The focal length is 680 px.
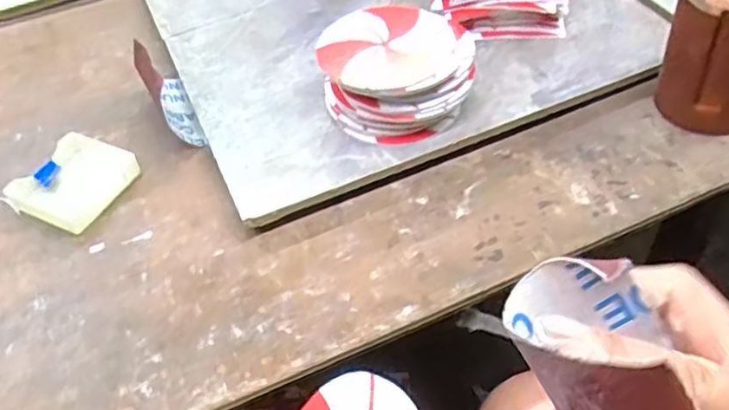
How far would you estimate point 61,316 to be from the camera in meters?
0.457

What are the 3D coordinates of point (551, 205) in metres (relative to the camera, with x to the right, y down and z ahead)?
(0.133, 0.001, 0.484)

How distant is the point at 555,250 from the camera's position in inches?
17.76

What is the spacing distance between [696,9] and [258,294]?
0.354 m

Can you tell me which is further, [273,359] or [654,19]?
[654,19]

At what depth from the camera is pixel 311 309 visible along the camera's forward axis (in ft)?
1.457

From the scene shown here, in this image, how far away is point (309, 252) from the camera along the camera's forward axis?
0.478 metres

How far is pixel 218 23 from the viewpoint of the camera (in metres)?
0.649

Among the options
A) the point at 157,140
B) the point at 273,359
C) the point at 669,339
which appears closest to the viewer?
the point at 669,339

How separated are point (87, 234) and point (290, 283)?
0.164m

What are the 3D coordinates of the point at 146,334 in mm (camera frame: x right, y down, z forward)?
(-141, 84, 442)

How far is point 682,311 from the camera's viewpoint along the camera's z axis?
0.636 ft

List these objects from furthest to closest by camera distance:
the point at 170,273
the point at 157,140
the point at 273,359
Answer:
the point at 157,140, the point at 170,273, the point at 273,359

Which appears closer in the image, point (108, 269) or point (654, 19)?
point (108, 269)

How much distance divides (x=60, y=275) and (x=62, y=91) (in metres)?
0.221

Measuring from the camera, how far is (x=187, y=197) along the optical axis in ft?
1.723

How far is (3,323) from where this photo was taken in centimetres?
45.7

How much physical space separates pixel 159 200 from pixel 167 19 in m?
0.220

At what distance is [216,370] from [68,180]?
219mm

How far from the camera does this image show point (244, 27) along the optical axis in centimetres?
64.1

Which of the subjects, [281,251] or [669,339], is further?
[281,251]

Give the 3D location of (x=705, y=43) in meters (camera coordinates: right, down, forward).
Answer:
(0.235, -0.111, 0.469)

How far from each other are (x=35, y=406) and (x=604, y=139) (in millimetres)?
430
